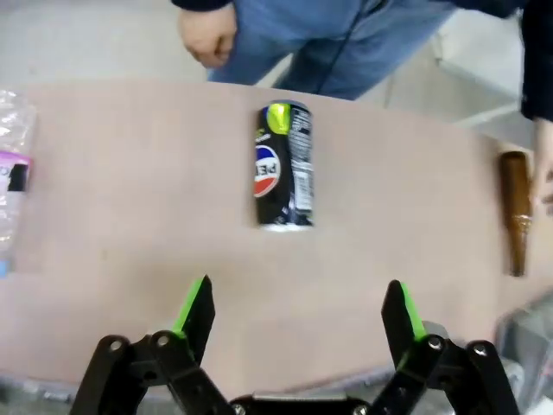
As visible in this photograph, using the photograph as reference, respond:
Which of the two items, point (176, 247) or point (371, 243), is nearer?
point (176, 247)

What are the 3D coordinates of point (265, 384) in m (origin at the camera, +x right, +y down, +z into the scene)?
(-0.011, 0.174, 0.284)

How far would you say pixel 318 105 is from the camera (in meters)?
0.330

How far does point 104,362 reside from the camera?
85mm

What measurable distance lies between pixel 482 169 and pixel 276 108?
34.4cm

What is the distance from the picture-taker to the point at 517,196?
0.379m

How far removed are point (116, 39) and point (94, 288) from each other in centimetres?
126.5

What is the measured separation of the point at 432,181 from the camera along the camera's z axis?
1.204ft

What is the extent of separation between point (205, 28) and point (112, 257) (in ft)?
0.997

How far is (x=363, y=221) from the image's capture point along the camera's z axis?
331 mm

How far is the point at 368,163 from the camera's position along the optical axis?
341 millimetres

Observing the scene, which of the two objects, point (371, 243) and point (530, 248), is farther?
point (530, 248)

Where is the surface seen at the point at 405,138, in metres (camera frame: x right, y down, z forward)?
(0.161, -0.091, 0.361)

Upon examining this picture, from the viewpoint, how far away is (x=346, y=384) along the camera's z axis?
1.001 feet

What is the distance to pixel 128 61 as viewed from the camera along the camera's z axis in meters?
1.082

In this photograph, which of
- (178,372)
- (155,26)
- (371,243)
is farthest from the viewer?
(155,26)

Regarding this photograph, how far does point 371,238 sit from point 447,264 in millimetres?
128
